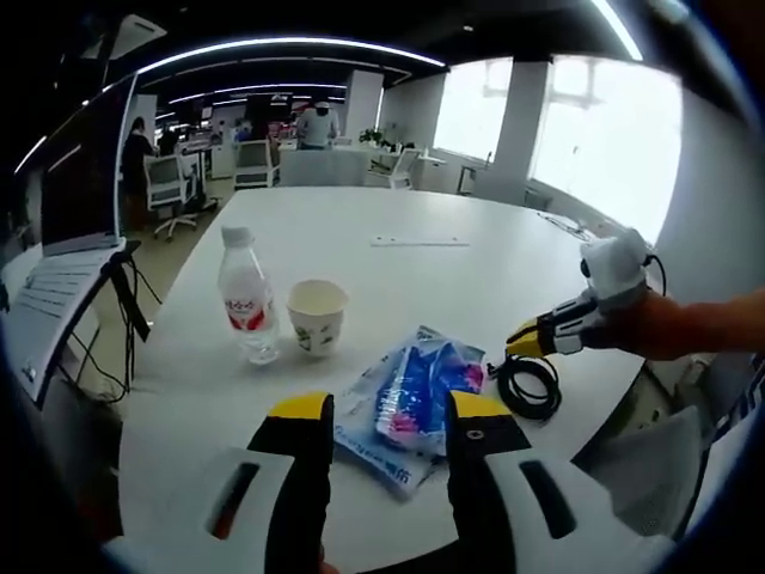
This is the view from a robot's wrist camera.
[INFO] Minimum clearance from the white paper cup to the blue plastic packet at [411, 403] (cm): 6.8
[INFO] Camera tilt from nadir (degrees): 56
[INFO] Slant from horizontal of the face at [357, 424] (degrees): 7
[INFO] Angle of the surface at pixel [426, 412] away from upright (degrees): 77
